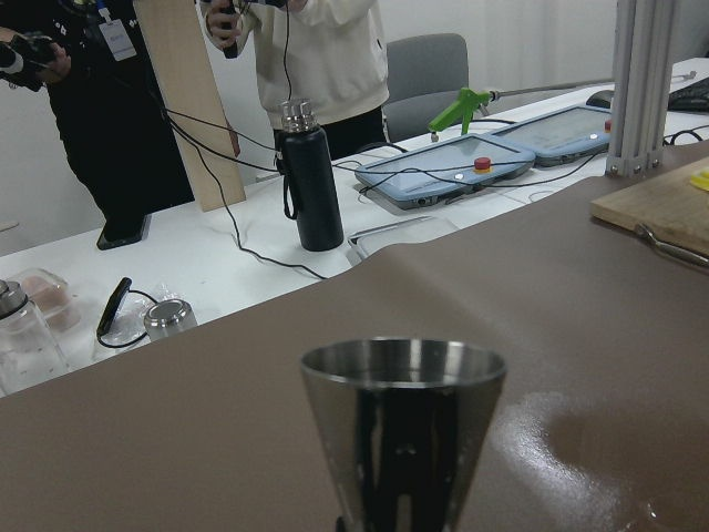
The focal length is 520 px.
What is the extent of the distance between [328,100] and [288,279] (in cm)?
76.7

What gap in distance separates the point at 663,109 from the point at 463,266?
33.3 cm

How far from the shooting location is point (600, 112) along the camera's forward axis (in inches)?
45.79

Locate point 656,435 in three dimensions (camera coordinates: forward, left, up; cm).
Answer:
(30.1, -17.7, -9.7)

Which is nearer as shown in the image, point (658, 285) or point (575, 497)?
point (575, 497)

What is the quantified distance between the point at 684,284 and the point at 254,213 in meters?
0.752

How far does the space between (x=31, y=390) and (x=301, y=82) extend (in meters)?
1.081

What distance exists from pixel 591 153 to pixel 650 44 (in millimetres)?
467

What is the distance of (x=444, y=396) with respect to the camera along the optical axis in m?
0.165

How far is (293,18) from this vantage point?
1237 mm

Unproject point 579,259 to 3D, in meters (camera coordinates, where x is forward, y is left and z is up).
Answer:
(0.483, -0.211, 0.009)

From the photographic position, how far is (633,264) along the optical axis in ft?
1.518

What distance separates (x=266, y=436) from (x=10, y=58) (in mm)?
1101

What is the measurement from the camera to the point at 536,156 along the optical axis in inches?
38.78

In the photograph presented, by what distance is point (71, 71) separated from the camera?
4.054 ft

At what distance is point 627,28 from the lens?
549mm

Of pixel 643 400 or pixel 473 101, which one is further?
pixel 473 101

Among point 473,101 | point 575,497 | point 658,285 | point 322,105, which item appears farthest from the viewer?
point 322,105

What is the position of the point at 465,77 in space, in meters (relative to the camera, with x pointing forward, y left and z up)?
(2.316, -0.497, 0.863)

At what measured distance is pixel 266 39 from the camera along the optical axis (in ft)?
4.191

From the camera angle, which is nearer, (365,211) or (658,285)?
(658,285)

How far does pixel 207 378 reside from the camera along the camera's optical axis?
1.339 feet

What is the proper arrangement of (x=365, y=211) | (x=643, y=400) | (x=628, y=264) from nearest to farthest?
(x=643, y=400)
(x=628, y=264)
(x=365, y=211)
